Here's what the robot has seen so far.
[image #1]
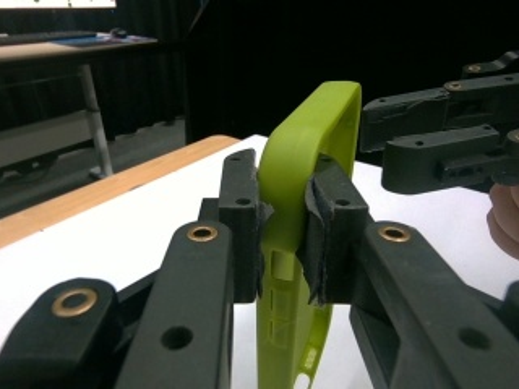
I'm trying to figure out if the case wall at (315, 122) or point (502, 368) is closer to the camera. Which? point (502, 368)
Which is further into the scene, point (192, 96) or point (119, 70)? point (119, 70)
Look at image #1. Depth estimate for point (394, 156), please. 14.0 centimeters
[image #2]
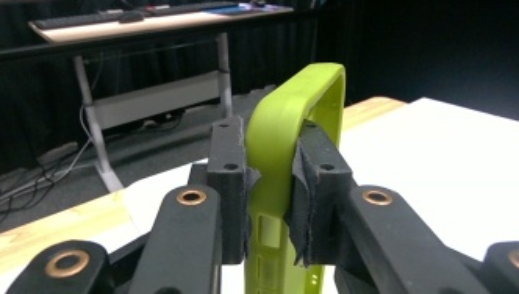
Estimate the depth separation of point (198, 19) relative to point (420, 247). 124.9 centimeters
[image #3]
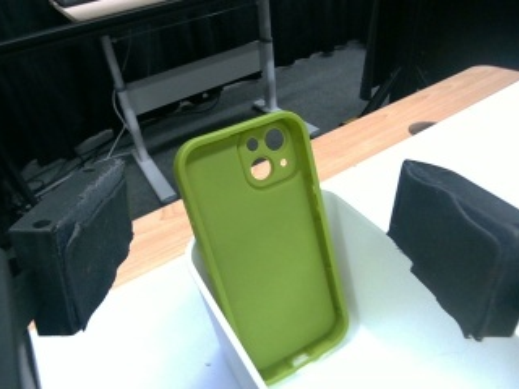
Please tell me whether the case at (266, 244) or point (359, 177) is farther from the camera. point (359, 177)
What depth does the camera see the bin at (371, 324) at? 22.7 centimeters
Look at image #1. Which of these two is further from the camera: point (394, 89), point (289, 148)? point (394, 89)
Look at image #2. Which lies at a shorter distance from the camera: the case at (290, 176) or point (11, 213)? the case at (290, 176)
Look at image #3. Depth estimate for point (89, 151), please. 186.5 centimeters
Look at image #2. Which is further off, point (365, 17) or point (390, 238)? point (365, 17)
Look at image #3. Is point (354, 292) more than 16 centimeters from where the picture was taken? yep
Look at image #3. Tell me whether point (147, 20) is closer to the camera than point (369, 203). nope
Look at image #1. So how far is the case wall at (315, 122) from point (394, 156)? 4.4 centimeters
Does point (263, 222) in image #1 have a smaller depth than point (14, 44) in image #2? yep
